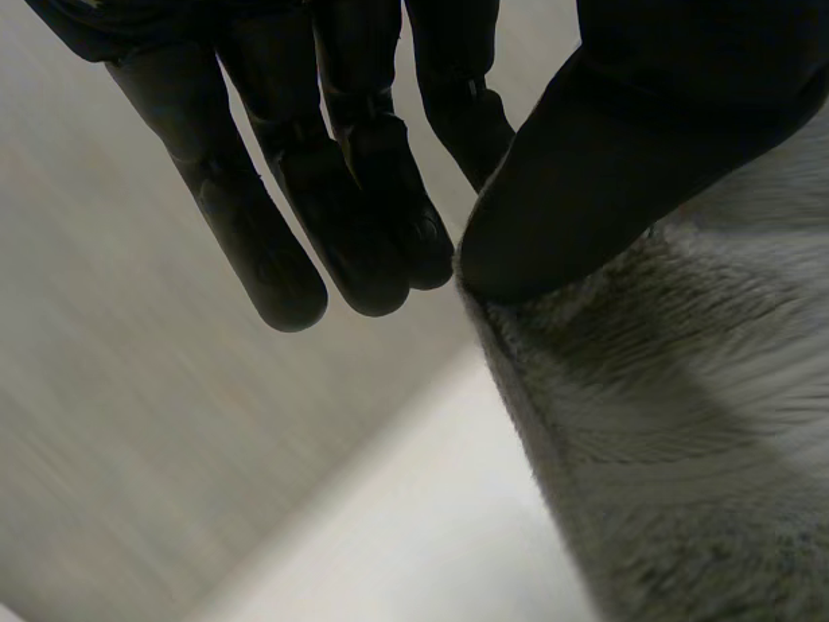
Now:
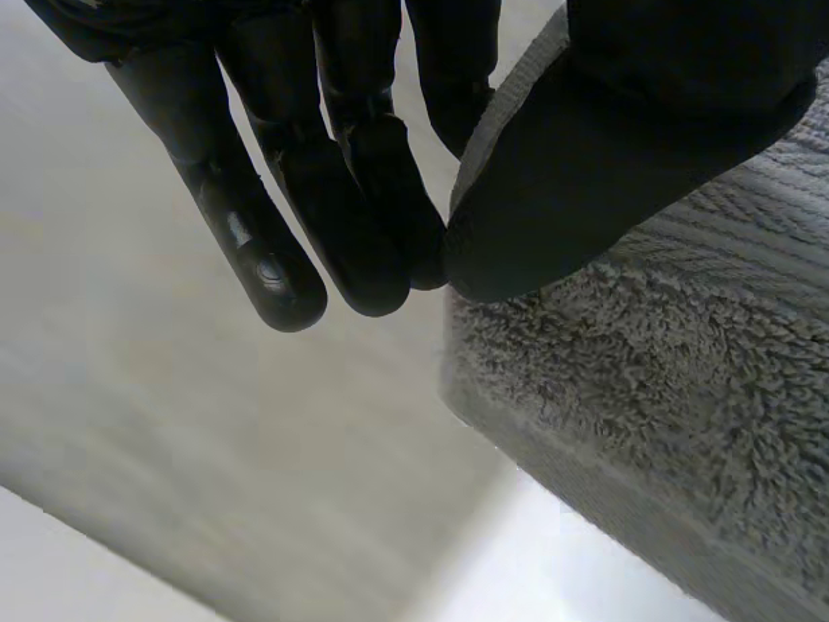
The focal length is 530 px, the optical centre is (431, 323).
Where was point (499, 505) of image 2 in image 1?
[344, 502]
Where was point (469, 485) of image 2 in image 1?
[317, 479]
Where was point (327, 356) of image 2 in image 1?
[189, 305]
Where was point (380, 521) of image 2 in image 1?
[207, 502]
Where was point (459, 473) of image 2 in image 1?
[309, 464]
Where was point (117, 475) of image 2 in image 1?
out of view
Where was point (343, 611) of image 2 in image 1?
[138, 603]
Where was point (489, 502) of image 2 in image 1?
[334, 500]
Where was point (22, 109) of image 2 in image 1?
out of view
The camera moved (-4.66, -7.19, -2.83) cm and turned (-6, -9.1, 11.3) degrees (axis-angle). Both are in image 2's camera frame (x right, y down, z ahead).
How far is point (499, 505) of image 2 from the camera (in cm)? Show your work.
In image 1: (344, 502)
Lens distortion: small
Without the rotation = (344, 502) rotated by (6, 9.1, -11.3) degrees = (460, 446)
Parallax in y = 446 - 505 = -59 px
Pixels from centre = 446 - 323 = 123 px
Depth = (focal length * move down - pixels from centre * move ahead) / parallax = (530 * (-7.19) - 123 * (-2.83)) / (-59) = (-3810.7 - (-348.09)) / (-59) = -3462.61 / (-59) = 58.7 cm
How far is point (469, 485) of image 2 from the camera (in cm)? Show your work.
In image 1: (317, 479)
Lens distortion: small
Without the rotation = (317, 479) rotated by (6, 9.1, -11.3) degrees = (430, 429)
Parallax in y = 429 - 485 = -56 px
Pixels from centre = 429 - 323 = 106 px
Depth = (focal length * move down - pixels from centre * move ahead) / parallax = (530 * (-7.19) - 106 * (-2.83)) / (-56) = (-3810.7 - (-299.98)) / (-56) = -3510.72 / (-56) = 62.7 cm
